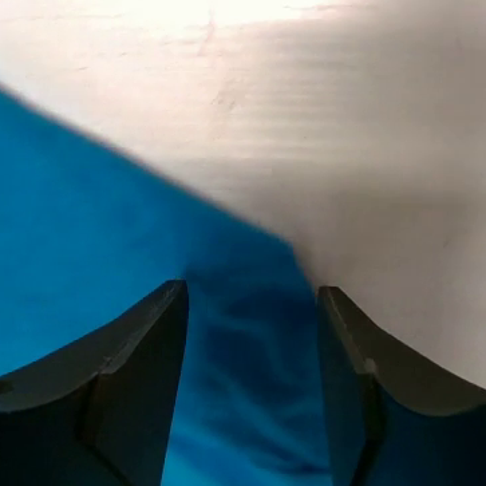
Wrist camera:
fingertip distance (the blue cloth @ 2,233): 84 millimeters.
